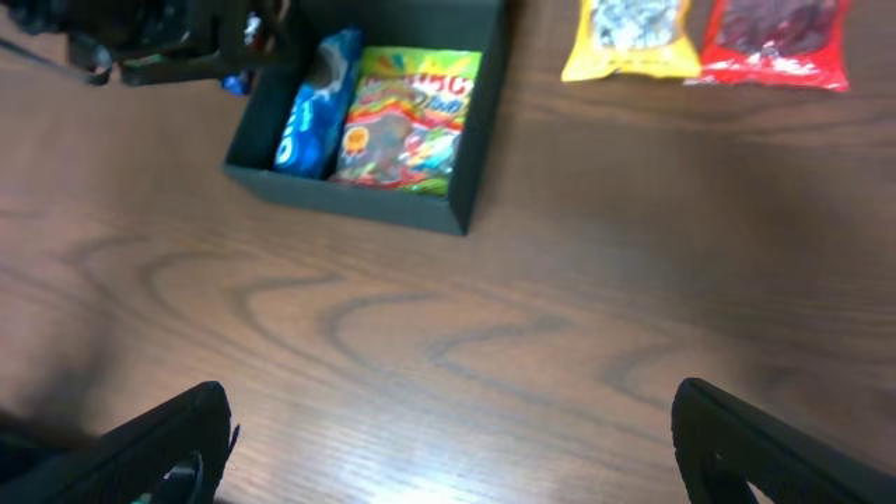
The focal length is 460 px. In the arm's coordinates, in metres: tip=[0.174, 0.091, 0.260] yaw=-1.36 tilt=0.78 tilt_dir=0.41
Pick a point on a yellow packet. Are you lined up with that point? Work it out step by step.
Yellow packet: at (633, 41)
Going straight down, the gripper lands at: (513, 410)
Error right in the image ≈ 0.118 m
Error up in the image ≈ 0.305 m
Image right, in the arm's axes = (cos(yaw), sin(yaw)) = (cos(-1.36), sin(-1.36)) = (0.209, -0.978)
Image up, in the arm's axes = (-sin(yaw), cos(yaw)) = (0.978, 0.209)
Move = error right × image right + error up × image up = 0.118 × (0.209, -0.978) + 0.305 × (0.978, 0.209) = (0.323, -0.052) m
Goal = tip + move = (0.174, 0.091) + (0.323, -0.052) = (0.497, 0.039) m
Distance to move = √(0.323² + (-0.052)²) = 0.327 m
Lined up (within 0.02 m)? 0.327 ≥ 0.02, so no
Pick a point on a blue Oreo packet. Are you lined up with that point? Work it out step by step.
Blue Oreo packet: at (312, 133)
Going straight down, the gripper lands at: (513, 410)
Error right in the image ≈ -0.168 m
Error up in the image ≈ 0.235 m
Image right, in the arm's axes = (cos(yaw), sin(yaw)) = (cos(-1.36), sin(-1.36)) = (0.209, -0.978)
Image up, in the arm's axes = (-sin(yaw), cos(yaw)) = (0.978, 0.209)
Move = error right × image right + error up × image up = -0.168 × (0.209, -0.978) + 0.235 × (0.978, 0.209) = (0.195, 0.213) m
Goal = tip + move = (0.174, 0.091) + (0.195, 0.213) = (0.369, 0.304) m
Distance to move = √(0.195² + 0.213²) = 0.289 m
Lined up (within 0.02 m)? 0.289 ≥ 0.02, so no
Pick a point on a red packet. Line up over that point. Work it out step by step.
Red packet: at (773, 44)
Going straight down, the gripper lands at: (513, 410)
Error right in the image ≈ 0.226 m
Error up in the image ≈ 0.286 m
Image right, in the arm's axes = (cos(yaw), sin(yaw)) = (cos(-1.36), sin(-1.36)) = (0.209, -0.978)
Image up, in the arm's axes = (-sin(yaw), cos(yaw)) = (0.978, 0.209)
Move = error right × image right + error up × image up = 0.226 × (0.209, -0.978) + 0.286 × (0.978, 0.209) = (0.327, -0.161) m
Goal = tip + move = (0.174, 0.091) + (0.327, -0.161) = (0.501, -0.070) m
Distance to move = √(0.327² + (-0.161)²) = 0.364 m
Already lined up (within 0.02 m)? 0.364 ≥ 0.02, so no
